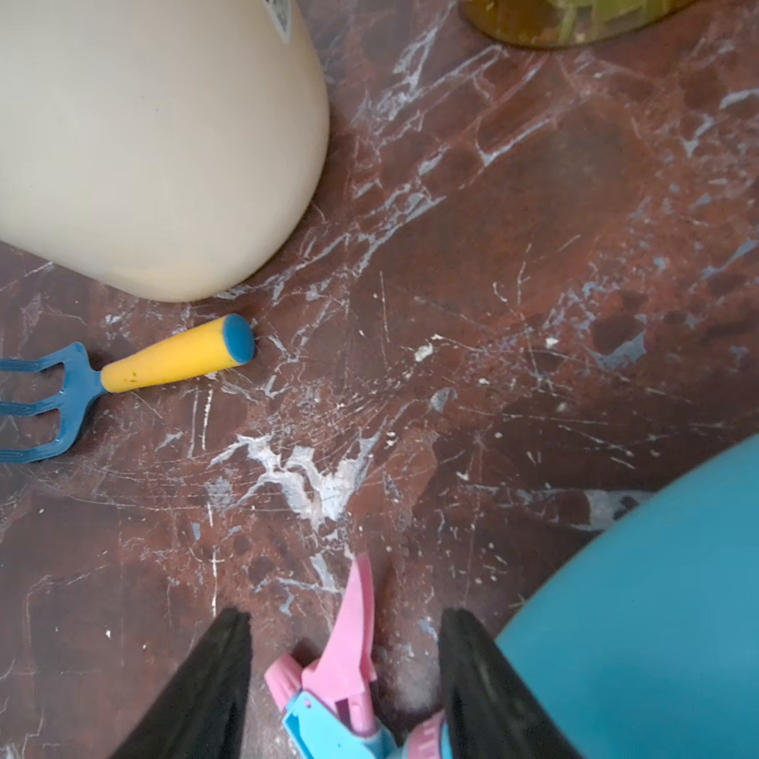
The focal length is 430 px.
Which way is the fork at (214, 346) from the gripper, left or right?
1. left
2. right
=> 1
the depth at the fork at (214, 346)?
1. 15 centimeters
2. 7 centimeters
3. 10 centimeters
4. 22 centimeters
=> 4
